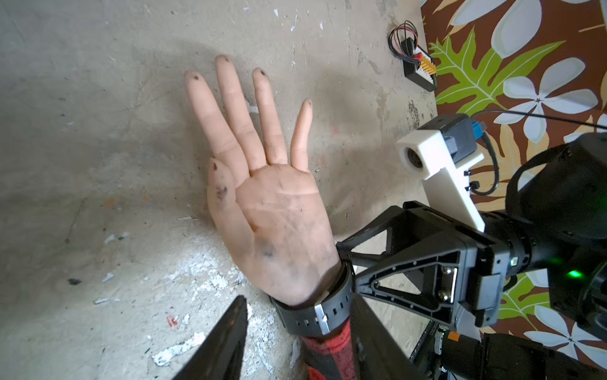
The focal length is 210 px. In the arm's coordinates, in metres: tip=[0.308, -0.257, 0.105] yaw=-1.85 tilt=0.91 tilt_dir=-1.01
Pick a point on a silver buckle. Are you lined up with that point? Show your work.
Silver buckle: pixel (321, 317)
Spot straight below the gripper: (249, 283)
Offset right in the image ≈ 0.049 m
Offset up in the image ≈ -0.026 m
Image right, in the arm's axes = (cos(yaw), sin(yaw)) = (cos(-1.85), sin(-1.85)) = (-0.276, -0.961)
Image up, in the arm's axes = (-sin(yaw), cos(yaw)) = (0.961, -0.276)
Move = offset right × image right + offset up × image up = 0.049 × (-0.276, -0.961) + (-0.026) × (0.961, -0.276) = (-0.039, -0.040) m
Goal = tip + move = (0.308, -0.257) + (-0.039, -0.040) = (0.269, -0.297) m
Distance to move = √((-0.039)² + (-0.040)²) = 0.056 m
Lined up (within 0.02 m)? 0.056 ≥ 0.02, so no
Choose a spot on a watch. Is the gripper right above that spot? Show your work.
Watch: pixel (295, 315)
Spot straight below the gripper: (249, 283)
Offset right in the image ≈ 0.038 m
Offset up in the image ≈ -0.026 m
Image right, in the arm's axes = (cos(yaw), sin(yaw)) = (cos(-1.85), sin(-1.85)) = (-0.276, -0.961)
Image up, in the arm's axes = (-sin(yaw), cos(yaw)) = (0.961, -0.276)
Move = offset right × image right + offset up × image up = 0.038 × (-0.276, -0.961) + (-0.026) × (0.961, -0.276) = (-0.035, -0.029) m
Goal = tip + move = (0.308, -0.257) + (-0.035, -0.029) = (0.273, -0.286) m
Distance to move = √((-0.035)² + (-0.029)²) = 0.045 m
Lined up (within 0.02 m)? 0.045 ≥ 0.02, so no
